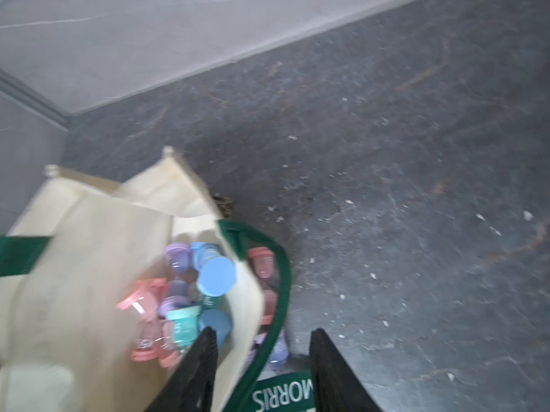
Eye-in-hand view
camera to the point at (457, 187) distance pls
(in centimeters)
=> approximately 33.5 centimeters
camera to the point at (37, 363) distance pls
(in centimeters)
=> approximately 22.0 centimeters
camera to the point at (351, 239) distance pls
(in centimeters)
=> approximately 35.3 centimeters
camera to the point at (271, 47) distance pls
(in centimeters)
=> approximately 49.3 centimeters
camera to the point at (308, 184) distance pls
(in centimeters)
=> approximately 39.7 centimeters
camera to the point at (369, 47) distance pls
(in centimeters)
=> approximately 44.2 centimeters
